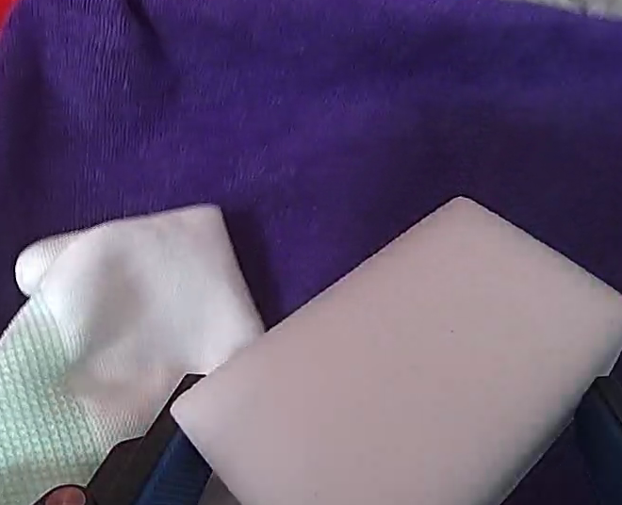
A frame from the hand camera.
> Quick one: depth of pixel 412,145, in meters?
0.187m.
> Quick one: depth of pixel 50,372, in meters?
0.104m.
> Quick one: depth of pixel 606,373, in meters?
0.103m.
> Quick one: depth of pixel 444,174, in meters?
0.184m.
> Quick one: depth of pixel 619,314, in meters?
0.103m.
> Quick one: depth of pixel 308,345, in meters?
0.103m.
